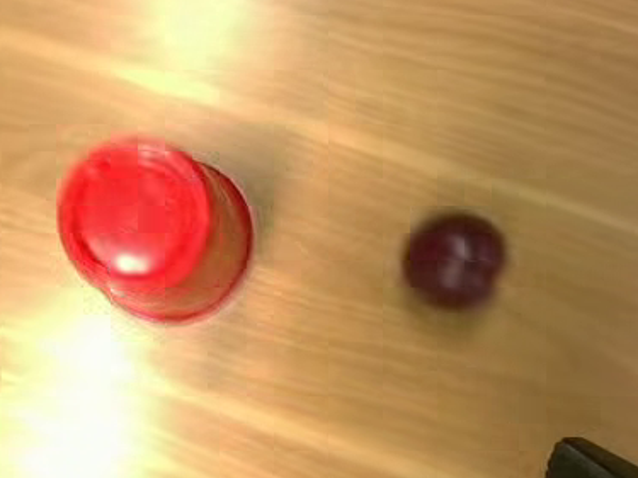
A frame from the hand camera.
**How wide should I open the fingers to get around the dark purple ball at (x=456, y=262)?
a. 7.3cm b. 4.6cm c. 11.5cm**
b.

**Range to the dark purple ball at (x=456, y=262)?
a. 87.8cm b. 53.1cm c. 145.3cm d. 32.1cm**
d.

